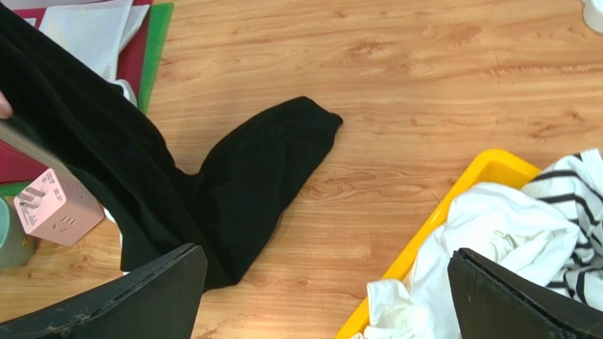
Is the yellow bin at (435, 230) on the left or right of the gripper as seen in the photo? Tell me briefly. Should be right.
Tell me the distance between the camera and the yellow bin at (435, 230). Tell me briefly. 13.9 inches or so.
